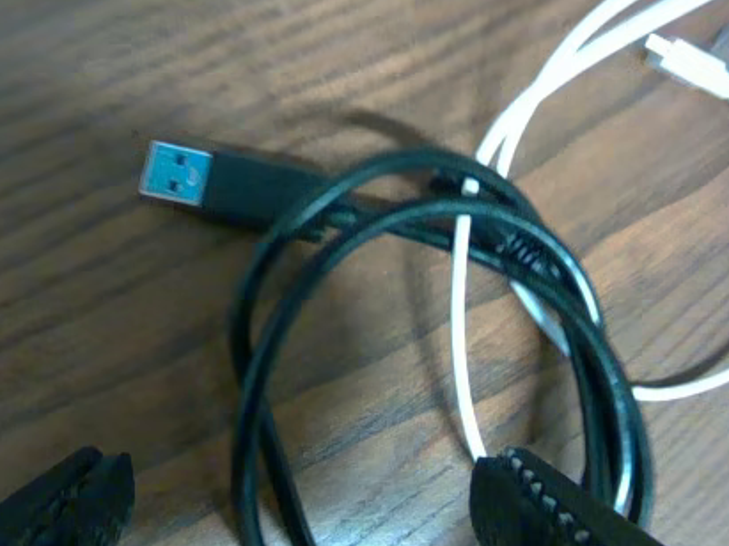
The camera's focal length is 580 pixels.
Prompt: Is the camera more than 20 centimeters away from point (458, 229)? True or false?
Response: False

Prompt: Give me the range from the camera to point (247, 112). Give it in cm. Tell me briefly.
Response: About 13.0 centimeters from the camera.

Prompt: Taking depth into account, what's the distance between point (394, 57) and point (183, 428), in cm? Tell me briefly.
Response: They're about 10.1 centimeters apart.

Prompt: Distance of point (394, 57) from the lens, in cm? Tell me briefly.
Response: That's 14.5 centimeters.

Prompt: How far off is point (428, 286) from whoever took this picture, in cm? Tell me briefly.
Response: 13.9 centimeters from the camera.

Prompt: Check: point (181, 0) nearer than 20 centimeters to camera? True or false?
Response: True

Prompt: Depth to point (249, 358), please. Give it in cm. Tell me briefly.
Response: Estimated at 12.0 centimeters.

